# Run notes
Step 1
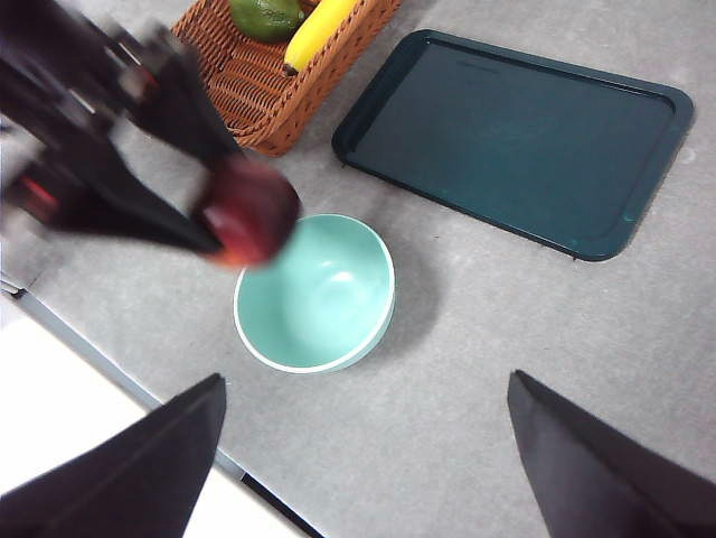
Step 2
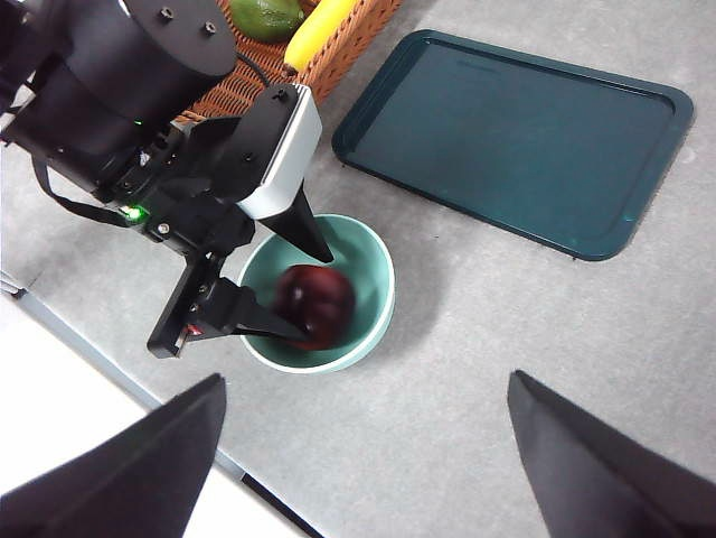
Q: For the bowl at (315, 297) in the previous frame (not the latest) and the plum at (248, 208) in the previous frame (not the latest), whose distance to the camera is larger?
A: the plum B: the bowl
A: B: the bowl
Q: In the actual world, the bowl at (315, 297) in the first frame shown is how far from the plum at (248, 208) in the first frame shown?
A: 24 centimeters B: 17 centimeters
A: B: 17 centimeters
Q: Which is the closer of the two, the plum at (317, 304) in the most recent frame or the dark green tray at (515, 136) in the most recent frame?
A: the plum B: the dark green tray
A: A: the plum
